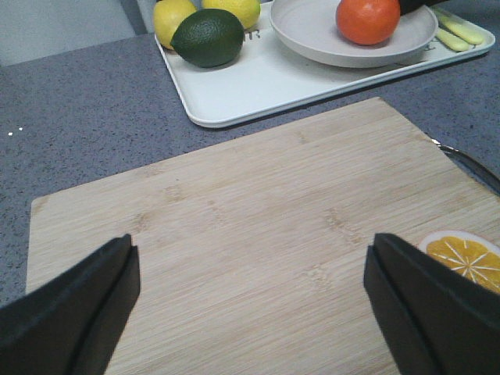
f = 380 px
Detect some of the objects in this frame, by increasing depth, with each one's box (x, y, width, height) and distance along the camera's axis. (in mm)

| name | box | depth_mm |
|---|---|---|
| orange slice | [419, 230, 81, 64] | 246 |
| wooden cutting board | [27, 98, 473, 277] | 266 |
| white tray | [156, 2, 339, 126] | 455 |

